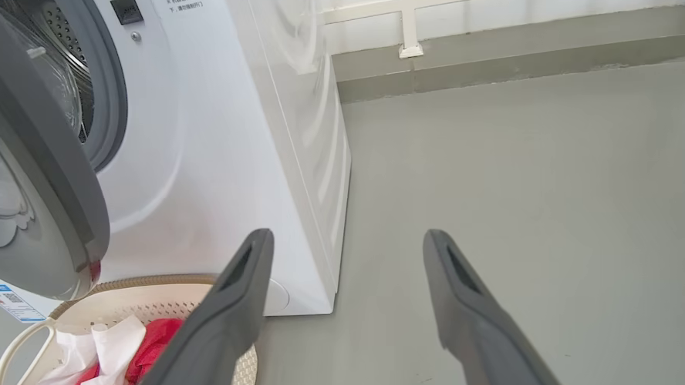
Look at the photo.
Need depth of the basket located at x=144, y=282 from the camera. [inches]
23.4

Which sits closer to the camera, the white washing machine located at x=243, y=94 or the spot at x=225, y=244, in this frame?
white washing machine located at x=243, y=94

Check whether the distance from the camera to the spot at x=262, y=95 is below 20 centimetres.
no

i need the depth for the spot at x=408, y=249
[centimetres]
75.9

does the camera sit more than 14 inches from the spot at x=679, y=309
yes

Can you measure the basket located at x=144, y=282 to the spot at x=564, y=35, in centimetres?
142.2

